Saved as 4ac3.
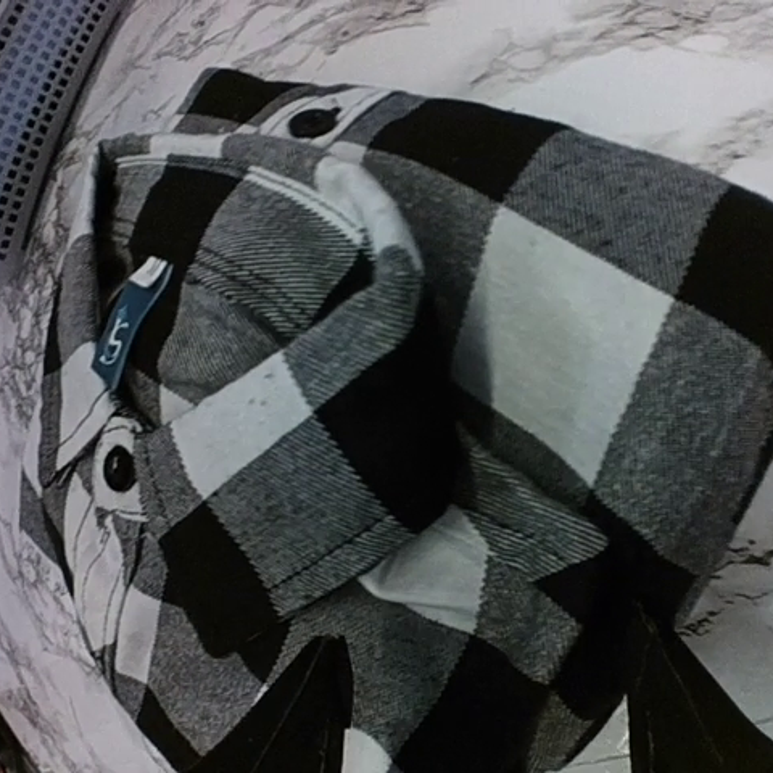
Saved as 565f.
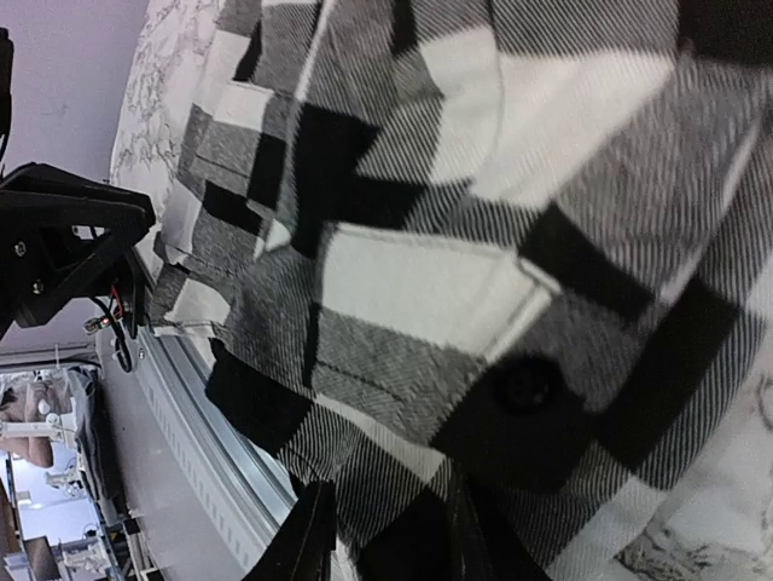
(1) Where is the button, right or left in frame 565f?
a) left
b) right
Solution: b)
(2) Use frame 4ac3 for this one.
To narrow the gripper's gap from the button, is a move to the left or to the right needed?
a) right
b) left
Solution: b)
